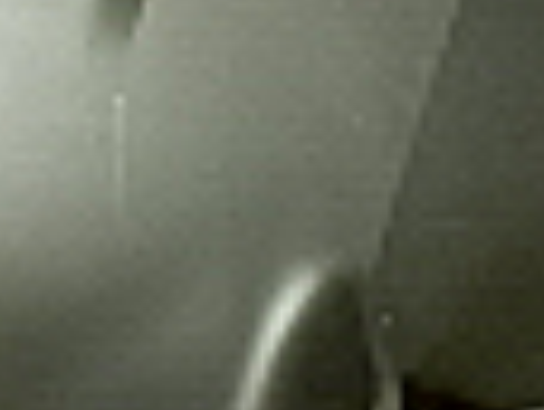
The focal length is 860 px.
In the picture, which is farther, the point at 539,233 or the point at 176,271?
the point at 539,233

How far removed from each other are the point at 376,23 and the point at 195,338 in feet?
0.476

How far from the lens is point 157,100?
31.4cm

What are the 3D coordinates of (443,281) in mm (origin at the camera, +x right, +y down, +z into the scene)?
(81, 37, 404)

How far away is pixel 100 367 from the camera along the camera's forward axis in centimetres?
30.1

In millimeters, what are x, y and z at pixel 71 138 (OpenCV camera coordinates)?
(-69, -23, 300)

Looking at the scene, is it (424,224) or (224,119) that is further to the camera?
(424,224)

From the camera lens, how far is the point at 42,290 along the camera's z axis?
0.294 metres

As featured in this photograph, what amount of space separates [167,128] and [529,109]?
0.202m

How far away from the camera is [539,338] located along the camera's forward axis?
42.2 centimetres

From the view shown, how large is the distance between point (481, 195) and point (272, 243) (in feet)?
0.434

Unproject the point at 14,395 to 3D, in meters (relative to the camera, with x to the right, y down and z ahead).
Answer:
(-0.089, 0.066, 0.288)

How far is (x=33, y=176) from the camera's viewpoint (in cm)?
29.4

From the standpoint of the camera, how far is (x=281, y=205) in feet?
1.094

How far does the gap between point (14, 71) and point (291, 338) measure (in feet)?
0.456

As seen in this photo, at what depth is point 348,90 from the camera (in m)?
0.347

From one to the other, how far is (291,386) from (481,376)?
5.15 inches

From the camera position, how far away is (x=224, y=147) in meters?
0.324

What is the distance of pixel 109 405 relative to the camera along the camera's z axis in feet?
0.991

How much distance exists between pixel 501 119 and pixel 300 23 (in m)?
0.134
